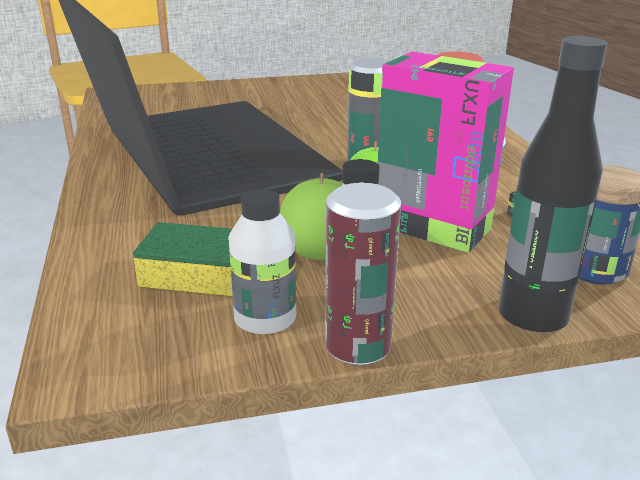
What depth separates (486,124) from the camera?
619 mm

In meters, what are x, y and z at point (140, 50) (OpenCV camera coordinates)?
(-0.863, -0.912, 3.303)

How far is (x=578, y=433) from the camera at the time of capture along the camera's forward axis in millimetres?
1480

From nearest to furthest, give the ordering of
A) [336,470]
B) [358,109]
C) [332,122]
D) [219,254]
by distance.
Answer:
[219,254]
[358,109]
[332,122]
[336,470]

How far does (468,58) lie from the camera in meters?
0.95

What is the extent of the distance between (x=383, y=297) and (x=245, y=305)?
4.73 inches

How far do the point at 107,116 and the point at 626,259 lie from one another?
68.5 centimetres

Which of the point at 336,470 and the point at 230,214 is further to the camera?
the point at 336,470

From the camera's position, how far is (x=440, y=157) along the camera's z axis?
0.66 m

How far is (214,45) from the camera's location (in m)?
3.46

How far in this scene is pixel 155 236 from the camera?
2.074 ft

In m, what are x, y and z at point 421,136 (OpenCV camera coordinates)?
(0.097, -0.099, 0.657)

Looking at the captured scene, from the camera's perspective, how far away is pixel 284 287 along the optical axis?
55.1 centimetres

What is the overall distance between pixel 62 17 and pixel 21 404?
82.34 inches

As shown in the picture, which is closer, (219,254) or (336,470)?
(219,254)

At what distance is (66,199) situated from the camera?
2.576 feet

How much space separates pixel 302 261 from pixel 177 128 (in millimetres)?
382
